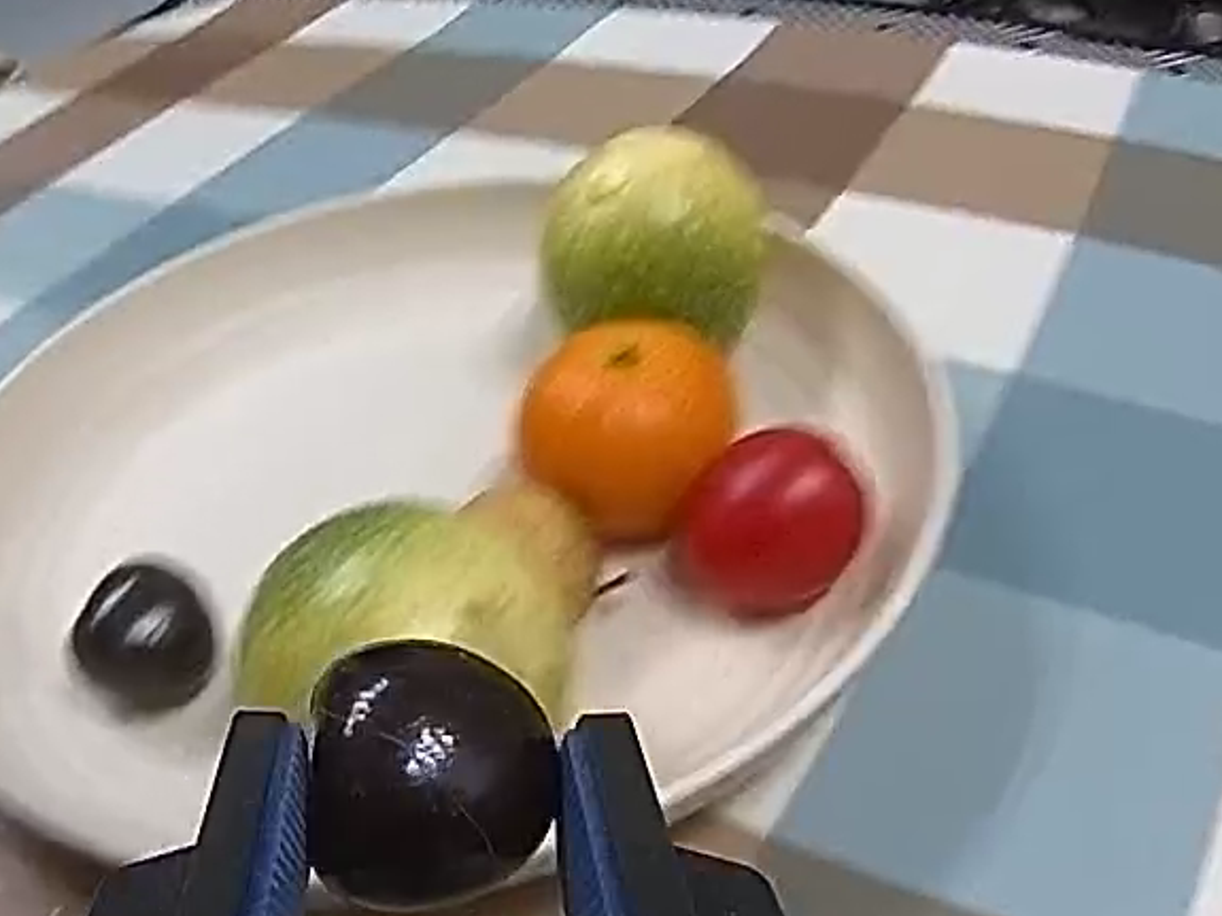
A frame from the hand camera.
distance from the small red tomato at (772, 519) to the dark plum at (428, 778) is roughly 0.105 meters
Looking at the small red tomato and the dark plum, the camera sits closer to the dark plum.
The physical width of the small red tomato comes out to 0.034 meters.
